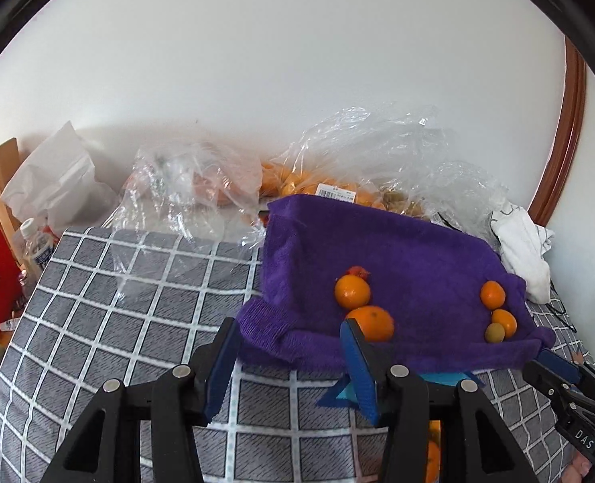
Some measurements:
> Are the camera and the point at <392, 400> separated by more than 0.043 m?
yes
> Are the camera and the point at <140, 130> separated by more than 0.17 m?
yes
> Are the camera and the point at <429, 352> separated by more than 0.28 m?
no
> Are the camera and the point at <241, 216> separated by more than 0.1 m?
yes
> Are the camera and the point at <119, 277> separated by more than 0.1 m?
yes
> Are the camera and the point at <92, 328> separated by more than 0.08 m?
yes
